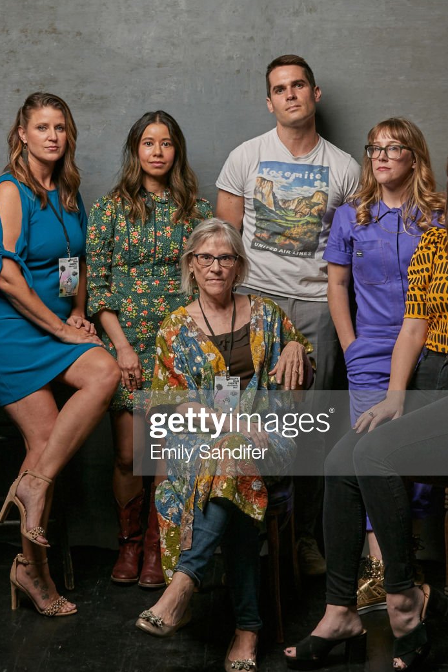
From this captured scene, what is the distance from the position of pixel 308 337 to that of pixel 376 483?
0.73m

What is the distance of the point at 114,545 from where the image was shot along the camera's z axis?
145 inches

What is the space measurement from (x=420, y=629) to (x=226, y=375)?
0.82 m

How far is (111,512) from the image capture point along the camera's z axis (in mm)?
3665

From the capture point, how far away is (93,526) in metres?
3.67

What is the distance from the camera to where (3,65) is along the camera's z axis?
11.3ft

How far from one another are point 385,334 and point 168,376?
2.20 feet

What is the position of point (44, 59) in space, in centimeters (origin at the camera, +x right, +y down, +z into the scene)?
(-62, -95, 346)

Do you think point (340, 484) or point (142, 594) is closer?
point (340, 484)

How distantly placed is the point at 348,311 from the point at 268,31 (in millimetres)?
1023

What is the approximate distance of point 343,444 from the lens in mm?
2887

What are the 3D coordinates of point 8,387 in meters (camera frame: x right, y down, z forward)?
(-0.66, 0.15, 3.17)

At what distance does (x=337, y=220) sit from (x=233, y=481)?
954 millimetres

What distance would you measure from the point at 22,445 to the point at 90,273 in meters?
0.68

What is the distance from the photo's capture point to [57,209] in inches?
128

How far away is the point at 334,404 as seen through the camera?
329 cm

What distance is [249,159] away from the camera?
3.34 metres

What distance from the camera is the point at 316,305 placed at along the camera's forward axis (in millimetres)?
3313

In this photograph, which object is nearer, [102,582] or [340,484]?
[340,484]

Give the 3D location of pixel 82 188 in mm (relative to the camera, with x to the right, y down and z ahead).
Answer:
(-493, -515, 3554)
